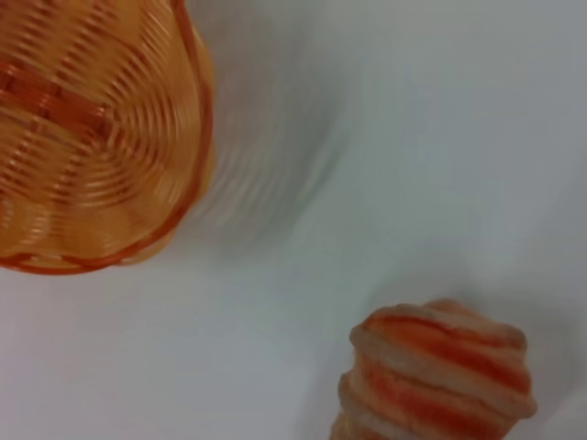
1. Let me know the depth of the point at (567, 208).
Approximately 8.1 in
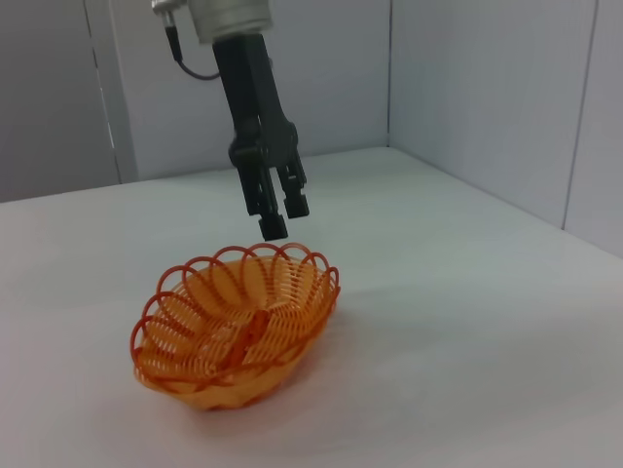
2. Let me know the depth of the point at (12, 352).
Approximately 18.0 in
